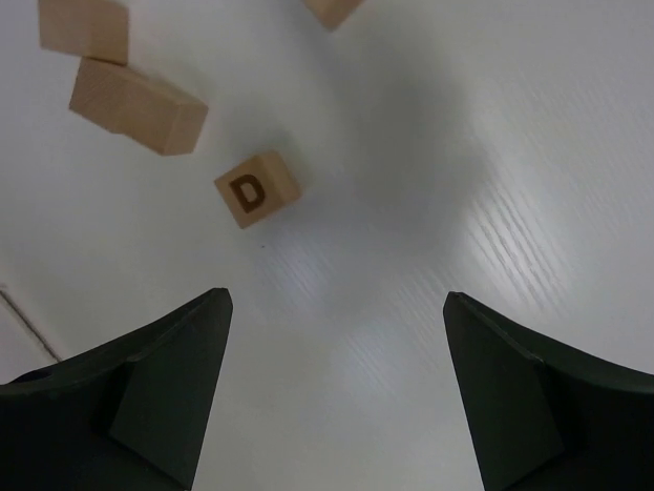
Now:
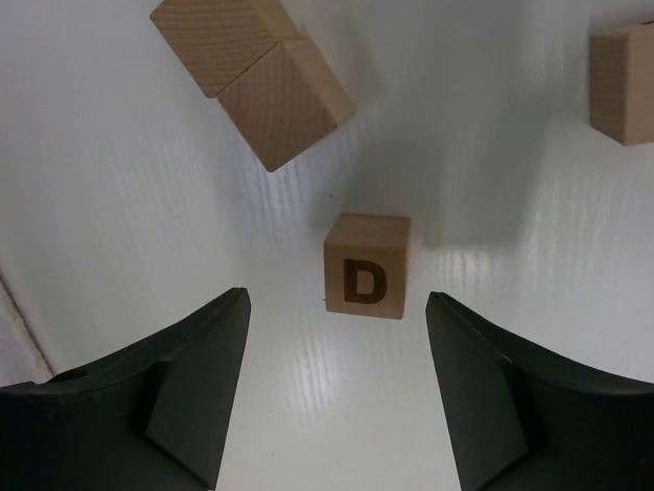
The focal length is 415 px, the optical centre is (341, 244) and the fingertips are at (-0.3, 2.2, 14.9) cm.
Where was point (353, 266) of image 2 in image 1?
[236, 185]
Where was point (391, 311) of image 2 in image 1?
[275, 204]
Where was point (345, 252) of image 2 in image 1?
[227, 178]
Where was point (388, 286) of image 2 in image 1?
[263, 185]
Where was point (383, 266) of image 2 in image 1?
[252, 173]
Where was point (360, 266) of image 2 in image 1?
[240, 182]
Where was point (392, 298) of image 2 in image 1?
[270, 193]
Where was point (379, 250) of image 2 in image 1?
[244, 164]
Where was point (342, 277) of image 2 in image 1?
[235, 196]
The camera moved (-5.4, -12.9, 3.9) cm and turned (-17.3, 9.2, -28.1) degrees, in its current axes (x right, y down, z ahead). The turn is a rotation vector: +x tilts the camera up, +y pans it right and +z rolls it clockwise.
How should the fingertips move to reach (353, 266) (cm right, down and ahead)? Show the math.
In image 1: (236, 185)
Lens distortion: small
Without the rotation = (236, 185) rotated by (17.3, -9.2, 28.1) degrees = (229, -25)
Shift in y = -25 - 266 = -291 px
Pixels from centre = -25 - 244 = -269 px
Depth = (focal length × move down - pixels from centre × move ahead) / shift = (415 × (-12.9) - (-269) × 3.9) / (-291) = (-5353.5 - (-1049.1)) / (-291) = -4304.4 / (-291) = 14.8 cm
Right of the camera = (x - centre x) × depth / focal length = (353 - 341) × 14.8 / 415 = 0.4 cm
Down from the camera = (y - centre y) × depth / focal length = (266 - 244) × 14.8 / 415 = 0.8 cm
From the fingertips = (right, down, depth) - fingertips = (0.4, 0.8, 14.8) - (-0.3, 2.2, 14.9) = (0.7, -1.4, -0.1) cm
Is that point where the fingertips would close? maybe
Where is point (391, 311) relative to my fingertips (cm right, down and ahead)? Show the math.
In image 1: (275, 204)
Lens distortion: small
Without the rotation = (275, 204) rotated by (17.3, -9.2, 28.1) degrees = (261, 22)
Shift in y = 22 - 311 = -289 px
Pixels from centre = 22 - 244 = -222 px
Depth = (focal length × move down - pixels from centre × move ahead) / shift = (415 × (-12.9) - (-222) × 3.9) / (-289) = (-5353.5 - (-865.8)) / (-289) = -4487.7 / (-289) = 15.5 cm
Right of the camera = (x - centre x) × depth / focal length = (391 - 341) × 15.5 / 415 = 1.9 cm
Down from the camera = (y - centre y) × depth / focal length = (311 - 244) × 15.5 / 415 = 2.5 cm
From the fingertips = (right, down, depth) - fingertips = (1.9, 2.5, 15.5) - (-0.3, 2.2, 14.9) = (2.2, 0.3, 0.6) cm
Is that point where the fingertips would close? maybe
